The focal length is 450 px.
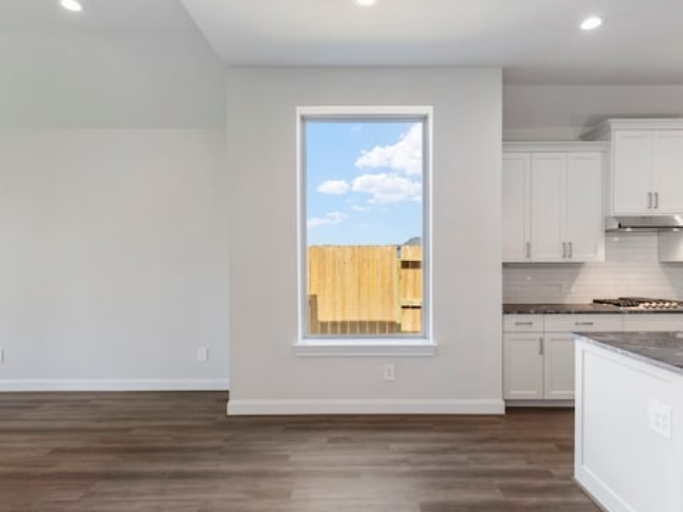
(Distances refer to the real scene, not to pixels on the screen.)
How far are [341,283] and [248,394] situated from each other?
4.03ft

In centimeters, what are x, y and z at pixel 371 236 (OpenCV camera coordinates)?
(27, -17, 402)

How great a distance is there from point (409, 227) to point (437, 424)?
5.44ft

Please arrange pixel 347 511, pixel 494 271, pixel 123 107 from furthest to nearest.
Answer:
pixel 123 107
pixel 494 271
pixel 347 511

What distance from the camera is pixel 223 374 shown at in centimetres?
470

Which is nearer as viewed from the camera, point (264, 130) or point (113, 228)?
point (264, 130)

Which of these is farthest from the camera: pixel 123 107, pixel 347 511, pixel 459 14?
pixel 123 107

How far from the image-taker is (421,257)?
3952mm

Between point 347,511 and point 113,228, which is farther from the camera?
point 113,228

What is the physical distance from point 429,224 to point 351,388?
1545mm

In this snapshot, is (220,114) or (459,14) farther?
(220,114)

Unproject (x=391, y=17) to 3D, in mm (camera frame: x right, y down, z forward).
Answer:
(339, -1584, 3058)

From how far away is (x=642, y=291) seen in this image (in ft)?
14.4

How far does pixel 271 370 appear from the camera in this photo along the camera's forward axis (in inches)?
150

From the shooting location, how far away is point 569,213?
4.16 meters

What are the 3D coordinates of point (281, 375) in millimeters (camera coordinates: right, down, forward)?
(-499, 1015, 3815)

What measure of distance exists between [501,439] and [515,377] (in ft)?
2.73

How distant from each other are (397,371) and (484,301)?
0.95m

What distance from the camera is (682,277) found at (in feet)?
14.4

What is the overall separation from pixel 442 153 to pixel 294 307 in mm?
1797

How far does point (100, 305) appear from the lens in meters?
4.77

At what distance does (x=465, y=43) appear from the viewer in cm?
338

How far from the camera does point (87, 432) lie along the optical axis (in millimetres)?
3538
